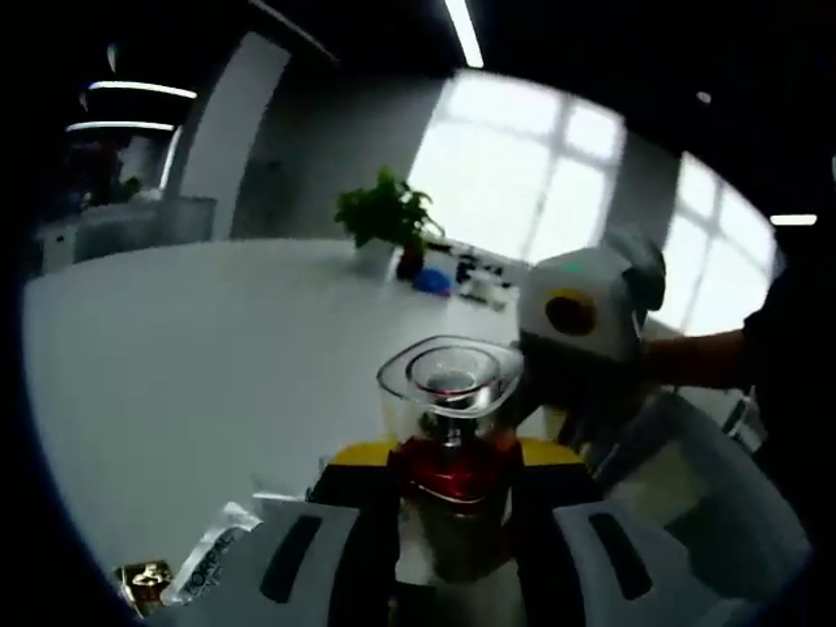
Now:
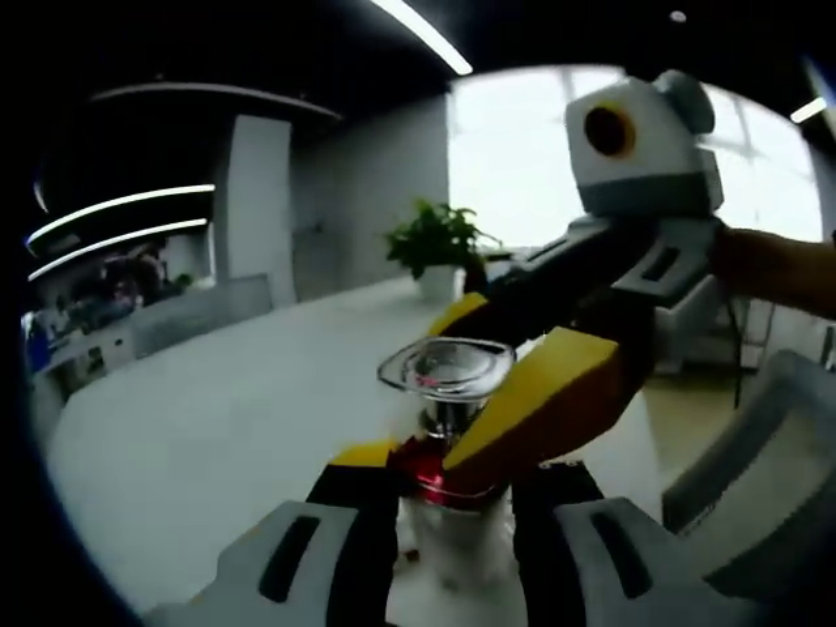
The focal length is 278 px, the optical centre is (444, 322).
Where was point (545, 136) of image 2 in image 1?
[522, 151]
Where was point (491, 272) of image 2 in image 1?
[428, 260]
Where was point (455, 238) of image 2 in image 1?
[405, 218]
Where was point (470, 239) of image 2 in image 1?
[418, 223]
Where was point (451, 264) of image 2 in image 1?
[392, 241]
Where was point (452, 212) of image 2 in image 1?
[410, 192]
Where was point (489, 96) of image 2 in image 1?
[487, 96]
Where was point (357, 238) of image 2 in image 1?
[308, 188]
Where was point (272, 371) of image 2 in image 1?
[209, 304]
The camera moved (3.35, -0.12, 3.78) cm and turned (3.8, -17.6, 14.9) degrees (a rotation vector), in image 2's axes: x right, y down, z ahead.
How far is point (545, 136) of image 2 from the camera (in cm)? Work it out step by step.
In image 1: (522, 151)
Lens distortion: too large to triangulate
Estimated depth ≈ 178.1 cm
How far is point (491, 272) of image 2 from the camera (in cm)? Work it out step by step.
In image 1: (428, 260)
Lens distortion: small
With the camera's turn undone = (428, 260) rotated by (-3.8, 17.6, -14.9) degrees = (500, 273)
Parallax in x = 500 − 491 = 9 px, too small to triangulate
Estimated depth ≈ 86.6 cm
